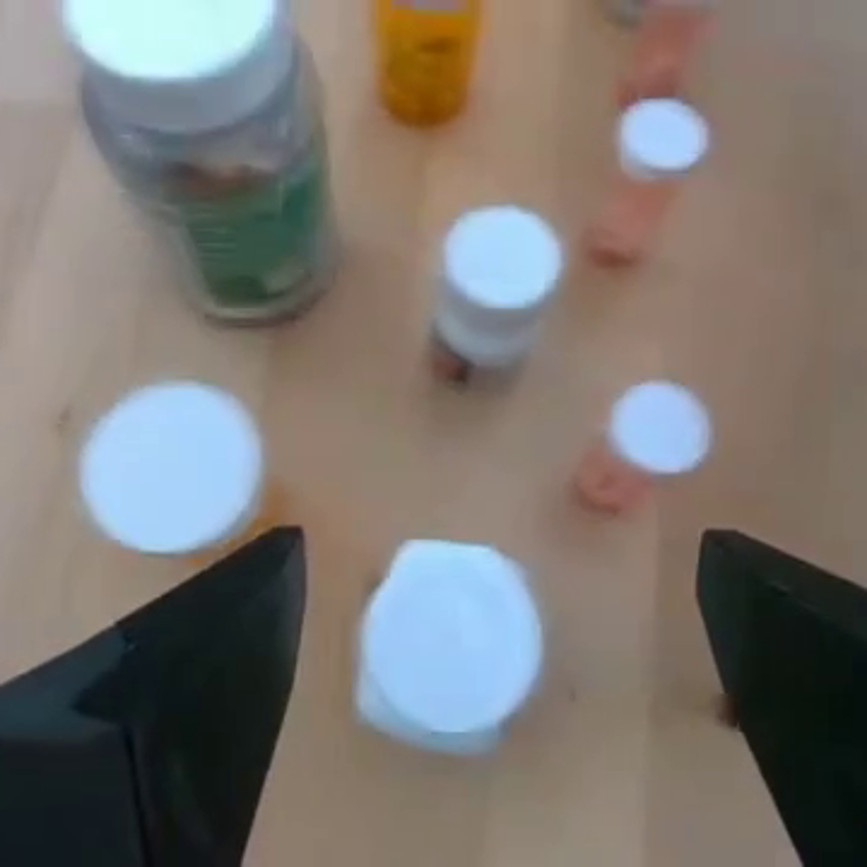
Would pushing the white bottle at (x=453, y=622) toward the small pinkish bottle at (x=661, y=131) send it rightward in this image?
Answer:
yes
If the camera were centred on the white cap at (x=174, y=444) and should pan to centre the small pinkish bottle at (x=661, y=131), which pan direction would be an error, left or right?
Answer:
left
To shrink the gap between the white bottle at (x=453, y=622) and the white cap at (x=174, y=444), which way in the picture should the white bottle at (x=453, y=622) be slid, left or right?
Answer:
left
